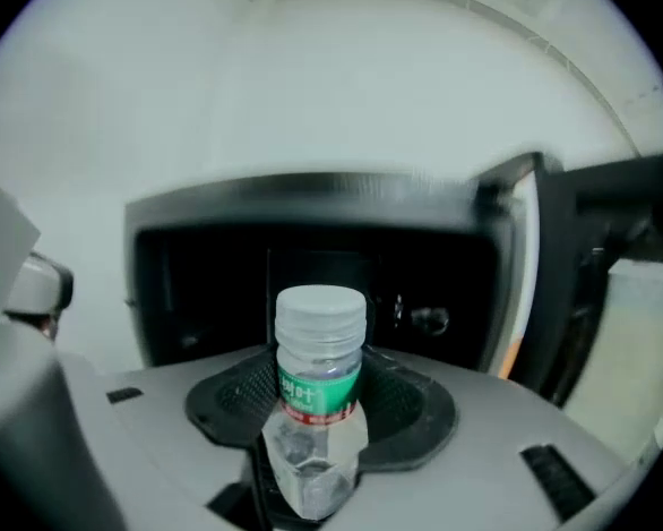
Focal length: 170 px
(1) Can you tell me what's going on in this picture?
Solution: A clear plastic bottle with a white cap and a green label sits between black gripper pads, with a dark, open-fronted box-like object behind it and a pale background.
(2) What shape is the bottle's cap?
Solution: The cap is a short, round cylinder with a flat top.
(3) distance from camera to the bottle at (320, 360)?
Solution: 6.5 cm.
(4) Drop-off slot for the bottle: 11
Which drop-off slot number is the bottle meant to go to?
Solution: The bottle is meant to go to slot 11.
